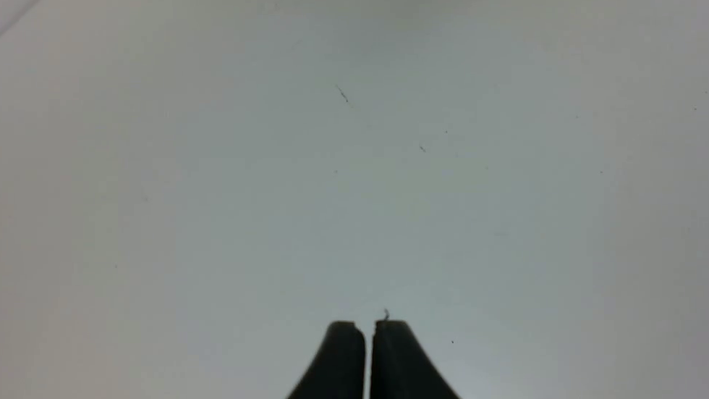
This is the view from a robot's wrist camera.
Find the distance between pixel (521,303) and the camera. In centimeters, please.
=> 38.2
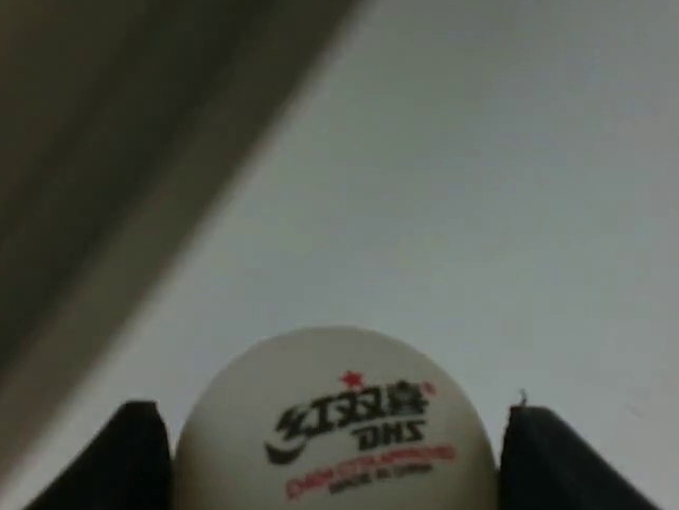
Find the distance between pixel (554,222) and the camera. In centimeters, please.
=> 28.0
